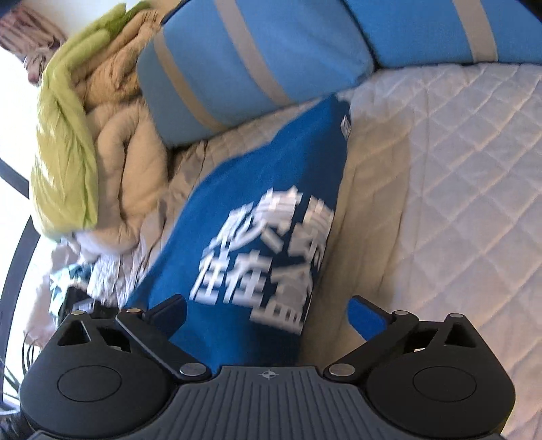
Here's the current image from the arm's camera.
Prompt: Between the spot at column 106, row 186 and the quilt located at column 440, row 202, which is nearer the lens? Use a full sentence.
Response: Between the quilt located at column 440, row 202 and the spot at column 106, row 186, the one more in the foreground is the quilt located at column 440, row 202.

Prompt: Between the spot at column 470, row 239 and the spot at column 112, row 62, which is nearer the lens? Use a full sentence.
Response: Between the spot at column 112, row 62 and the spot at column 470, row 239, the one more in the foreground is the spot at column 470, row 239.

Prompt: Between the spot at column 131, row 102 and the spot at column 455, row 158, which is nearer the lens? Use a full sentence.
Response: Between the spot at column 455, row 158 and the spot at column 131, row 102, the one more in the foreground is the spot at column 455, row 158.

Prompt: Between the spot at column 263, row 67 and the spot at column 425, row 299, which is nearer the lens? Use a full sentence.
Response: Between the spot at column 425, row 299 and the spot at column 263, row 67, the one more in the foreground is the spot at column 425, row 299.

Prompt: what is distance between the quilt located at column 440, row 202 and the spot at column 455, row 158
Report lengths in m. Roughly is fine. Use a full sentence.
Response: The actual distance between the quilt located at column 440, row 202 and the spot at column 455, row 158 is close to 0.06 m.

